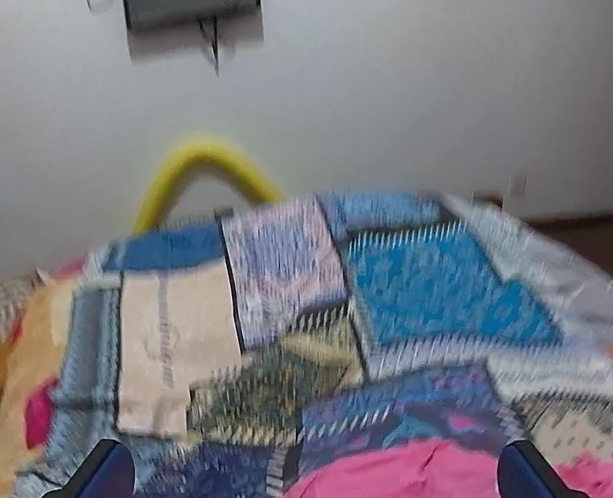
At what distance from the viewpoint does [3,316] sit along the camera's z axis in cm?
73.2

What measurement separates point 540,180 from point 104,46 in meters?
1.812

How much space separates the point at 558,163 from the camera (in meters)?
1.751

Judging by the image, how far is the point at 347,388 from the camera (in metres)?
0.417

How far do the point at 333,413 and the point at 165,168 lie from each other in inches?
46.77

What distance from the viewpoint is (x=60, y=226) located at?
138.4cm

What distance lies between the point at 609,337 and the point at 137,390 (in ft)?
2.125

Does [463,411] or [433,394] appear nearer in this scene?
[463,411]

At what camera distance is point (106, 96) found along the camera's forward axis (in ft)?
4.092

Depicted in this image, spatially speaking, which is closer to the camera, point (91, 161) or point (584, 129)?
point (91, 161)

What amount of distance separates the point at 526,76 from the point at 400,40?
58.1cm

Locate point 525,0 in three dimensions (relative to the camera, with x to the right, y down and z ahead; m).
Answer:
(0.839, -1.029, 1.371)

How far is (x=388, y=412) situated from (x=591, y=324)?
0.391m

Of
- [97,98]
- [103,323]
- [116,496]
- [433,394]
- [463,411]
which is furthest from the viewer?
[97,98]

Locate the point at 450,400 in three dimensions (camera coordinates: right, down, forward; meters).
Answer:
(0.134, 0.137, 0.372)

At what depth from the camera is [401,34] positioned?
1369mm

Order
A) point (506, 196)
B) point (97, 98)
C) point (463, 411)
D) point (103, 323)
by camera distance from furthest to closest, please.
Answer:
point (506, 196), point (97, 98), point (103, 323), point (463, 411)

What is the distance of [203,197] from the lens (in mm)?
1470

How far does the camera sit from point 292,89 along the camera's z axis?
1.385m

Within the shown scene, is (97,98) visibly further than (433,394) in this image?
Yes

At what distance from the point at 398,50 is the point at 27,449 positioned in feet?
4.930

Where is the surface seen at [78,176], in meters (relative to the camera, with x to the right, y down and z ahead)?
(-0.769, -0.270, 1.331)

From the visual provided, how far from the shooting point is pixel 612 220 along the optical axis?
1.958 m
